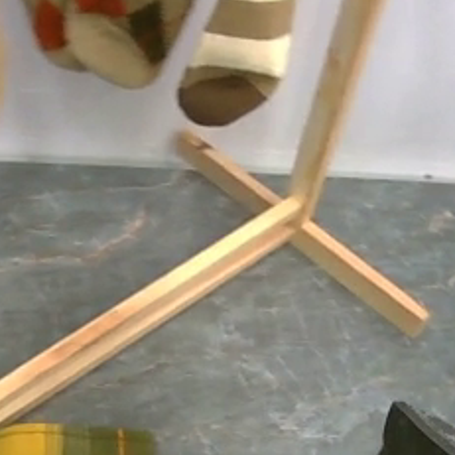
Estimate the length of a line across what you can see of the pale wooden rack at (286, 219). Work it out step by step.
True size ~ 26.4 cm
Edge pixels: (178, 150), (413, 335)
Apparent size = sqrt((413 - 178)**2 + (335 - 150)**2) = 299 px
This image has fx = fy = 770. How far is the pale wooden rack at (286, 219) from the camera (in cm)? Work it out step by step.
Distance = focal length * true size / apparent size = 770 * 26.4 / 299 = 68.0 cm
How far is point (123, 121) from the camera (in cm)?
67.9
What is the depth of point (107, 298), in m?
0.590
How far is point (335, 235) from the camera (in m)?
0.661
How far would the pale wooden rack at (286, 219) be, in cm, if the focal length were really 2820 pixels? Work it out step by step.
Distance = focal length * true size / apparent size = 2820 * 26.4 / 299 = 249.0 cm
